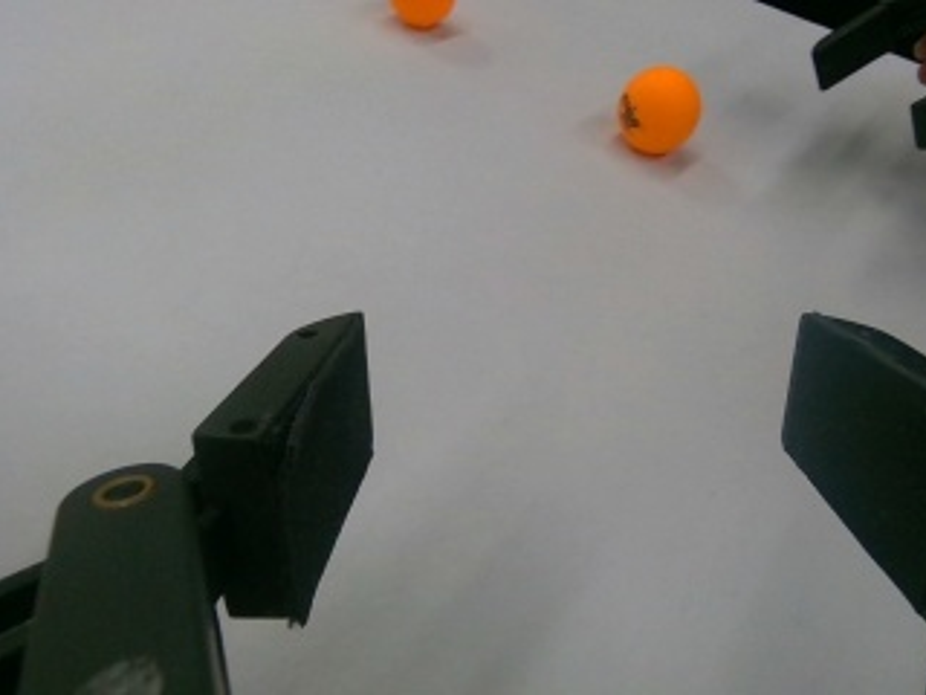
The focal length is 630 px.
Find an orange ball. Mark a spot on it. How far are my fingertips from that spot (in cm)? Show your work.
Where the fingertips would meet: at (571, 358), depth ≈ 11.2 cm
Orange ball: at (661, 99), depth ≈ 29.1 cm
Ahead = object depth - fingertip depth = 29.1 - 11.2 = 17.9 cm
Right of the fingertips ≈ 5.8 cm
Down from the fingertips ≈ -11.7 cm
Total distance = √(ahead² + right² + down²) = √(17.9² + 5.8² + (-11.7)²) = 22.2 cm
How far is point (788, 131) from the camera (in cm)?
36.0
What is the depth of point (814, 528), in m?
0.189
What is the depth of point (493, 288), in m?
0.235
